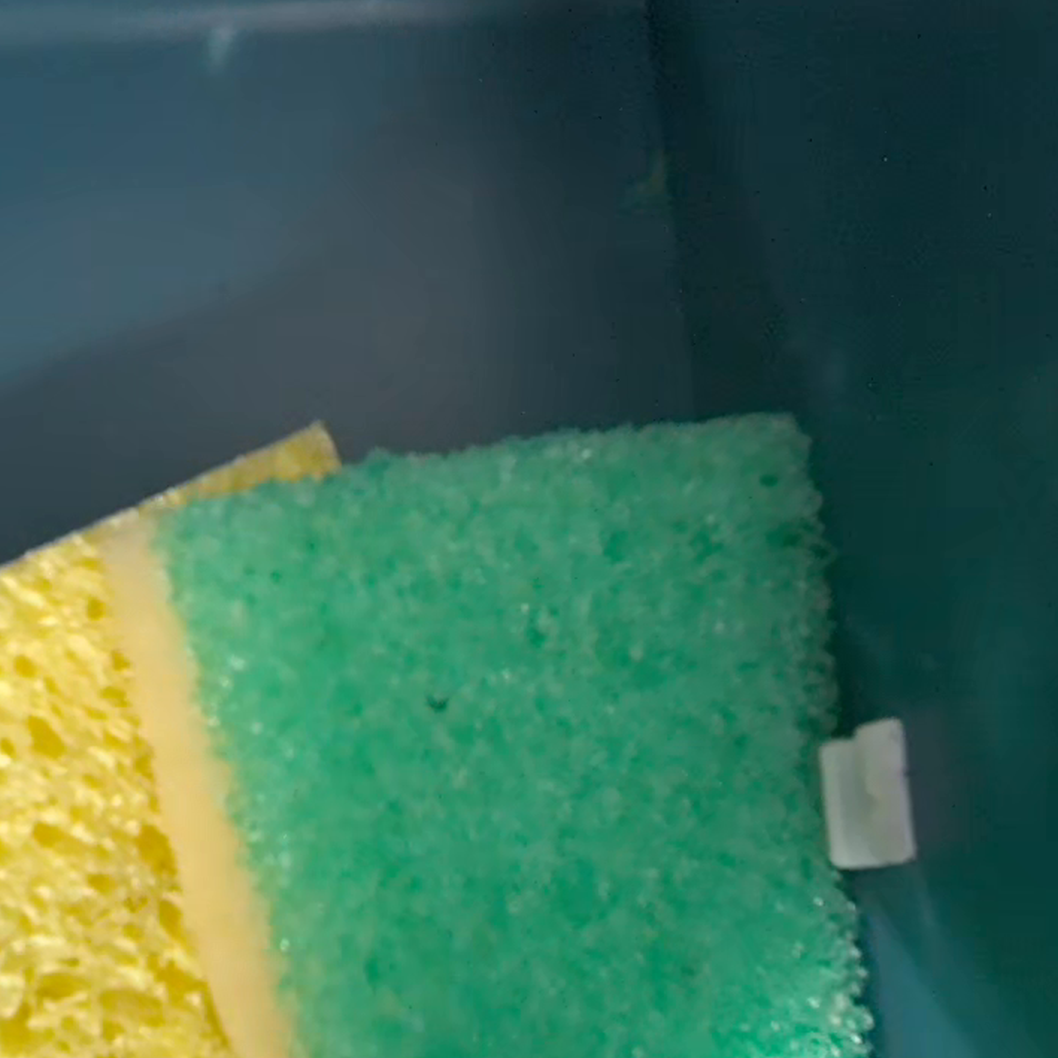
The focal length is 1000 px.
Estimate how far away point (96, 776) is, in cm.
8.8
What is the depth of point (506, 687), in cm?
8.8
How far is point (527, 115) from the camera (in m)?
0.115
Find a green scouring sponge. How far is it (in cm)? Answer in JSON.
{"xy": [476, 666], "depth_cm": 8.7}
